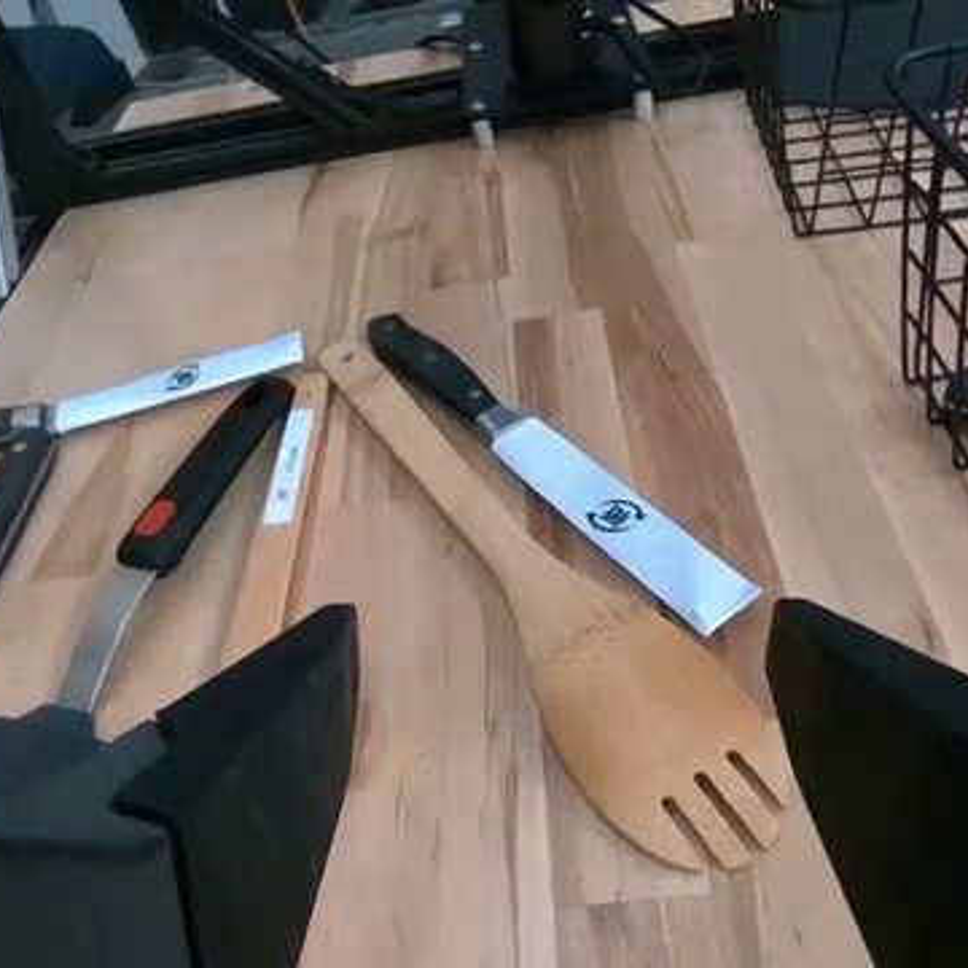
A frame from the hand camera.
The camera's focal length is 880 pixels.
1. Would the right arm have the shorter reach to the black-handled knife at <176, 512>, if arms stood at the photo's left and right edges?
no
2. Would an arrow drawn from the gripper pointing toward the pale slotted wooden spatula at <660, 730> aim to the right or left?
right
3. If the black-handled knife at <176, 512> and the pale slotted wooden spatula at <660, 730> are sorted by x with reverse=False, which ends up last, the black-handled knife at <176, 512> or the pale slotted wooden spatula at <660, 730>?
the pale slotted wooden spatula
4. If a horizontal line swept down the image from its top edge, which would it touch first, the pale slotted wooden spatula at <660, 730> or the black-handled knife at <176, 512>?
the black-handled knife
